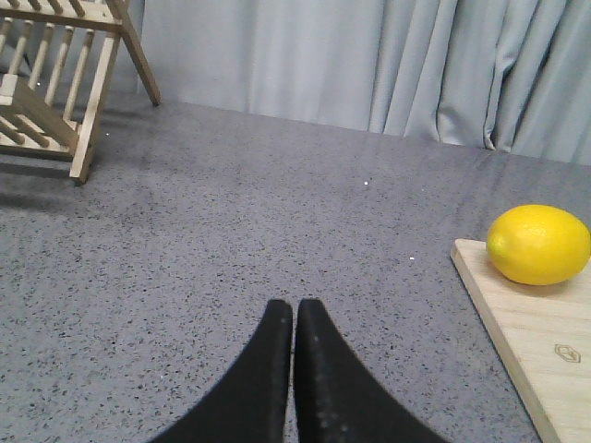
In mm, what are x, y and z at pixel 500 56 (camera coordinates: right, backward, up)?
(292, -656, 209)

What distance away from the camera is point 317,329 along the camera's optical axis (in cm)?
9.6

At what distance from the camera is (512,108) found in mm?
704

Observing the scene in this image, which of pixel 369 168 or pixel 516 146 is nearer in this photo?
pixel 369 168

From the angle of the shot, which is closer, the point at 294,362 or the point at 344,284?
the point at 294,362

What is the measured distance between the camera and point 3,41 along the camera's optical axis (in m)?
0.508

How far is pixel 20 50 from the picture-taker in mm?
502

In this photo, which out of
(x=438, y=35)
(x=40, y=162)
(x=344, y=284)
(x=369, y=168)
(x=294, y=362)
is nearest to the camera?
(x=294, y=362)

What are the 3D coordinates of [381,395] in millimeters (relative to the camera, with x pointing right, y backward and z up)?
(14, -74, -31)

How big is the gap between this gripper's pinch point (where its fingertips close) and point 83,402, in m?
0.200

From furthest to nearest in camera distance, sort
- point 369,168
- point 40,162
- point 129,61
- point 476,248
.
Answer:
point 129,61 → point 369,168 → point 40,162 → point 476,248

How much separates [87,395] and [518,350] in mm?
276

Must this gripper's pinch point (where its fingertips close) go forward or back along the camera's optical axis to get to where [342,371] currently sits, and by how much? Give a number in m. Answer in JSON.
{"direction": "back", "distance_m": 0.036}

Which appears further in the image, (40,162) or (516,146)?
(516,146)

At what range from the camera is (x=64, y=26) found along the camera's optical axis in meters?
0.526

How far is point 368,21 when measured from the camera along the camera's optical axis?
665 millimetres

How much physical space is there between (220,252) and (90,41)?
30.4 cm

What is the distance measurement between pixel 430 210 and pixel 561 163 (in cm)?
35.1

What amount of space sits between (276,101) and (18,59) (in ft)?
1.184

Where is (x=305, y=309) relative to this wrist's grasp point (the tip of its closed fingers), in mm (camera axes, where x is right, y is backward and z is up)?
(3, 10, 8)

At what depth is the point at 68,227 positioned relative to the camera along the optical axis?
0.399 m

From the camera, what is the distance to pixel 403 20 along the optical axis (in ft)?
2.193

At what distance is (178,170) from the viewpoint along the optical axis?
52.6cm

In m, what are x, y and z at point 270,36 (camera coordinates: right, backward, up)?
(-0.040, -0.702, 0.256)

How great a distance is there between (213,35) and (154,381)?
54.6 centimetres

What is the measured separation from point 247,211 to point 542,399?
29.4cm

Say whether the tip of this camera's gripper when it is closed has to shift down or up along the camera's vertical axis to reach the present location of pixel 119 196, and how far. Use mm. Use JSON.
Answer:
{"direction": "up", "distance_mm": 40}
